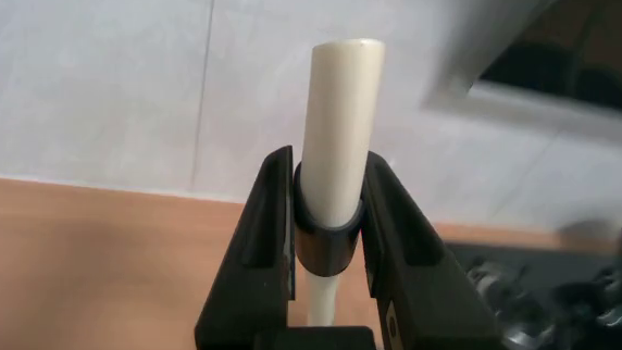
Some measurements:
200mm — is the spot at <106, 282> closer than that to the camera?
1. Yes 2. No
2. No
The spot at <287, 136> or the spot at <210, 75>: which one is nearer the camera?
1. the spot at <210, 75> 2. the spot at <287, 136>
1. the spot at <210, 75>
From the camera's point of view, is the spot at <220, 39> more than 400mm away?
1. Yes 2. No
1. Yes
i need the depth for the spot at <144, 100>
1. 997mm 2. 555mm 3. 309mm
2. 555mm
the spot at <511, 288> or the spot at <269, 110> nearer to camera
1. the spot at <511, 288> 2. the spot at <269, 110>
2. the spot at <269, 110>
